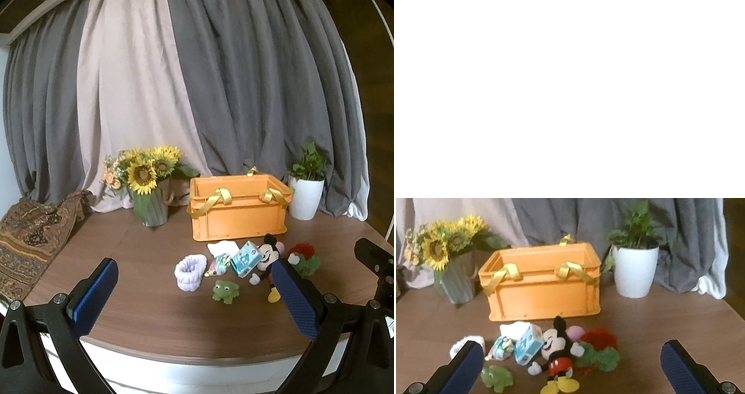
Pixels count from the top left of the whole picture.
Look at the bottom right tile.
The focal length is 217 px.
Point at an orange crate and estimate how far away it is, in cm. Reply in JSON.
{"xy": [542, 282], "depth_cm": 49.4}
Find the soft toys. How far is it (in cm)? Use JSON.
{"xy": [557, 352], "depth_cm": 37.5}
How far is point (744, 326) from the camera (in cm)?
42.9
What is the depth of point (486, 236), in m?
0.671
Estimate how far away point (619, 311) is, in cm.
55.8
